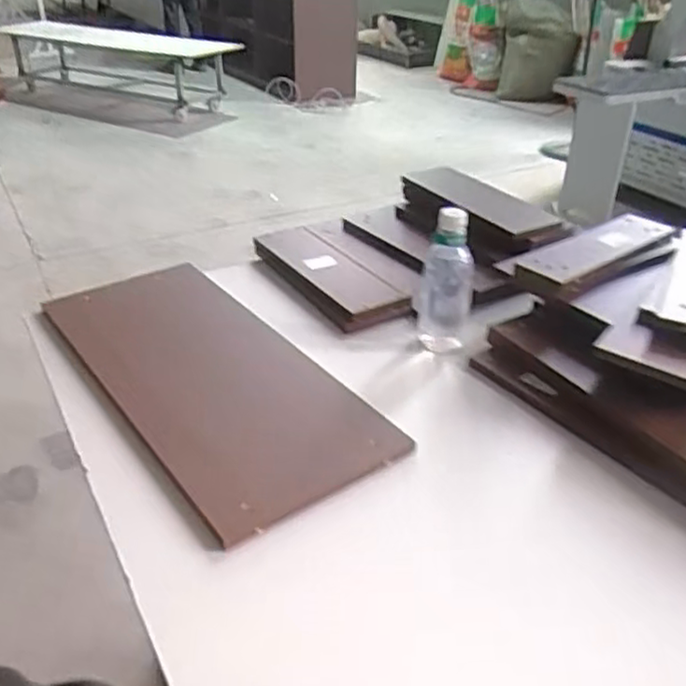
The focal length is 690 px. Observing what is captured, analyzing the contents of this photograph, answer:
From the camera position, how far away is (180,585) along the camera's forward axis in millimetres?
815

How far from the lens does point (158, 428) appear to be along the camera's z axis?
3.375ft

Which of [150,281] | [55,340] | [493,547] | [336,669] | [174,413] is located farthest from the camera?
[150,281]

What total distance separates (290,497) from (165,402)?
0.316 metres

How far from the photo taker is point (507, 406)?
109.0 cm

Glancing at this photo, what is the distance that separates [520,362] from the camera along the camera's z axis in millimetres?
1142

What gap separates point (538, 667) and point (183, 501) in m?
0.462

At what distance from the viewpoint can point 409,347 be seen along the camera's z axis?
1.223 m

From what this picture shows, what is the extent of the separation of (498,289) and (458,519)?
0.582 m

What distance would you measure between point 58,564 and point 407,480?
1367 millimetres

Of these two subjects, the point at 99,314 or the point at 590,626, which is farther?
the point at 99,314

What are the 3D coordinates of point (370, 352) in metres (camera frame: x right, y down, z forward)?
(0.049, 0.017, 1.209)

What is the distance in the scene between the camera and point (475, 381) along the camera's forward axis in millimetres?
1140

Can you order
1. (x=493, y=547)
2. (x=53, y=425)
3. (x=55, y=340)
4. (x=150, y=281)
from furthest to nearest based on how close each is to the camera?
1. (x=53, y=425)
2. (x=150, y=281)
3. (x=55, y=340)
4. (x=493, y=547)

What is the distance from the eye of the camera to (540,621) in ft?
2.580

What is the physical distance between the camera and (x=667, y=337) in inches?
40.30

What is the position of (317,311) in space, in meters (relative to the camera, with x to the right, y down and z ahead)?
(-0.049, -0.060, 1.307)

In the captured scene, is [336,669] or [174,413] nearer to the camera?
[336,669]

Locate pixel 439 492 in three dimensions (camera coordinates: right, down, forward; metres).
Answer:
(0.130, 0.200, 0.923)

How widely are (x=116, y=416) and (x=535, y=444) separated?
619 millimetres

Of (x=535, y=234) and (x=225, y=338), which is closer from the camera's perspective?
(x=225, y=338)

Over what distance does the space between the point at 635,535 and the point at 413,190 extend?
3.719 ft

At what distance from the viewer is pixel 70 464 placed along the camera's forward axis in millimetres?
2133
